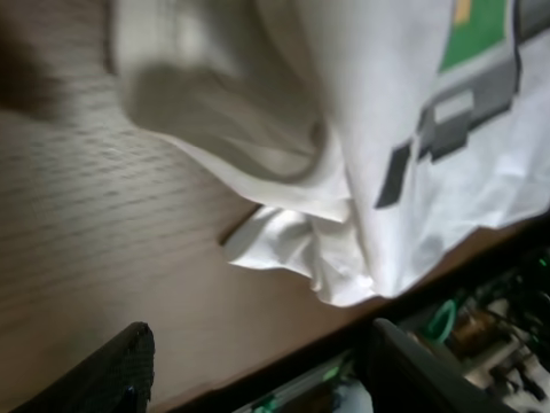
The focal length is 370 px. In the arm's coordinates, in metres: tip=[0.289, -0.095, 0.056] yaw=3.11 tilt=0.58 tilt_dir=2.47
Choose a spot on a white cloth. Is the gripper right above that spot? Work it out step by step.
White cloth: pixel (284, 86)
Going straight down, the gripper lands at: (163, 180)
Gap right in the picture ≈ 0.036 m
Gap up in the picture ≈ 0.039 m
Picture right, in the arm's axes = (cos(yaw), sin(yaw)) = (cos(3.11), sin(3.11)) = (-1.000, 0.032)
Picture up, in the arm's axes = (-sin(yaw), cos(yaw)) = (-0.032, -1.000)
Move = gap right * picture right + gap up * picture up = 0.036 * (-1.000, 0.032) + 0.039 * (-0.032, -1.000) = (-0.037, -0.038) m
New position = tip + move = (0.289, -0.095) + (-0.037, -0.038) = (0.252, -0.133) m
Distance to move = sqrt((-0.037)^2 + (-0.038)^2) = 0.053 m
Lined up (within 0.02 m)? 0.053 >= 0.02, so no
